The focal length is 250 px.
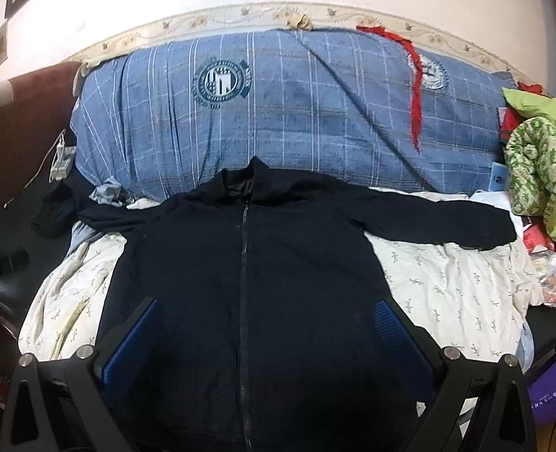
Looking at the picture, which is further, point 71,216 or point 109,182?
point 109,182

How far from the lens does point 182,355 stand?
29.4 centimetres

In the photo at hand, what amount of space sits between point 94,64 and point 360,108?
89.6 centimetres

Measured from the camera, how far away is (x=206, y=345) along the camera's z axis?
0.310 meters

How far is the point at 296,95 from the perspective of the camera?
23.39 inches

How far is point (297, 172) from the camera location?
61.8 cm

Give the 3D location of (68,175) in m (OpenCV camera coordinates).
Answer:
(-0.679, -0.168, 0.587)

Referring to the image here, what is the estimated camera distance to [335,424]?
224mm

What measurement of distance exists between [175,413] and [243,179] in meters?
0.522

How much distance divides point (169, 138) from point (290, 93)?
0.350m

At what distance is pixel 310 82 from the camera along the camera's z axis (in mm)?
582

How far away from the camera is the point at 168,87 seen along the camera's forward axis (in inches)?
22.72

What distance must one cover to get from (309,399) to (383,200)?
0.467m

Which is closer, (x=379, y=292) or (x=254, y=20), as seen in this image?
(x=379, y=292)

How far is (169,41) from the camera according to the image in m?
0.714

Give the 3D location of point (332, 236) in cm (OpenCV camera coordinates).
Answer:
(10.3, 1.9, 46.6)

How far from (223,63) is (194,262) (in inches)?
20.79

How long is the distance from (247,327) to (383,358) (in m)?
0.195

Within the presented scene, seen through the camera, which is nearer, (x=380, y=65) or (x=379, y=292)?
(x=379, y=292)

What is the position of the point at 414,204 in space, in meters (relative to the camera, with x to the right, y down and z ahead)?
(0.334, -0.052, 0.544)

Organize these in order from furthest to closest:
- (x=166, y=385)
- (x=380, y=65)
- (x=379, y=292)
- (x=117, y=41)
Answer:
(x=117, y=41)
(x=380, y=65)
(x=379, y=292)
(x=166, y=385)

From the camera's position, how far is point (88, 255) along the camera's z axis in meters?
0.462

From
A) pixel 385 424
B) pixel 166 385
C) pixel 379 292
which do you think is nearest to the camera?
pixel 385 424
